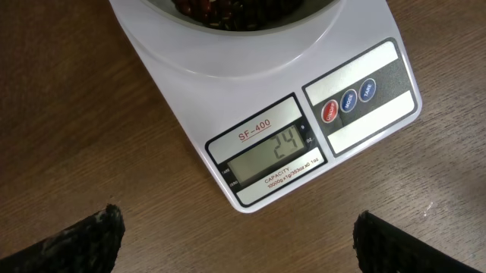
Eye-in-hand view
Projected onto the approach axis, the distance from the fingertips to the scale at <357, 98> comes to 0.09 meters.
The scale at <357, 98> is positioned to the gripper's right.
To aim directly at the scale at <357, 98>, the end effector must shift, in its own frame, up.
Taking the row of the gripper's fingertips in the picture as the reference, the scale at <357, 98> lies above it.
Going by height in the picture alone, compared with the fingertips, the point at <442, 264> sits lower.
